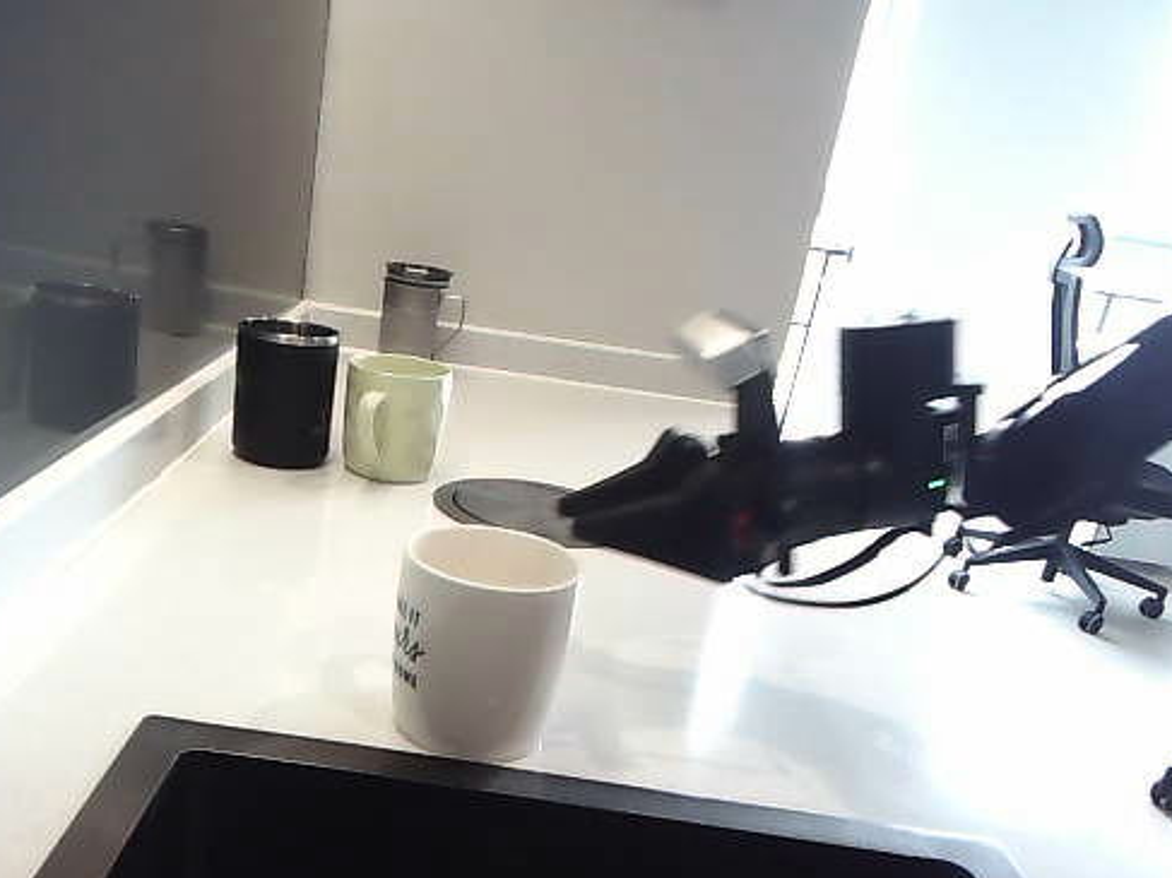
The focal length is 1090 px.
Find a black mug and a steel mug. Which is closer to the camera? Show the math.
Black mug: pixel (282, 393), depth: about 88.1 cm
Steel mug: pixel (419, 311), depth: about 129.3 cm
Compare the depths: 88.1 < 129.3
Answer: black mug
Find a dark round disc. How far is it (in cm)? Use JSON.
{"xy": [504, 503], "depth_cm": 88.7}
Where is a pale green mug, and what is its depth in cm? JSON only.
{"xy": [395, 417], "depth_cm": 87.3}
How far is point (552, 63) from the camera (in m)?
1.273
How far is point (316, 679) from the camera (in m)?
0.581
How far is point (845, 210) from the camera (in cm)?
360.1
